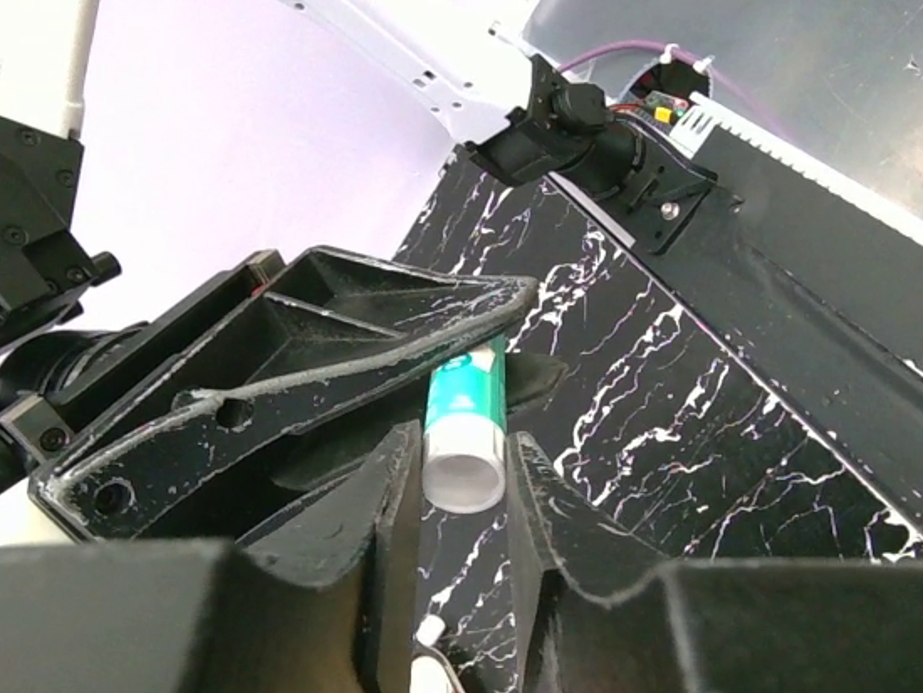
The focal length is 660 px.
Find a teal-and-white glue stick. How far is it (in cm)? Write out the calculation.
Location: (467, 393)
Edge pixels: (464, 354), (464, 512)
Span in pixels = 512 − 354 = 158 px
Actual span ≈ 3.9 cm
Distance = focal length × actual span / span in pixels = 660 × 3.9 / 158 = 16.3 cm
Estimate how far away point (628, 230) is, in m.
0.55
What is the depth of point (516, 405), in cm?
17.6
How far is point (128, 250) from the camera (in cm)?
74.7
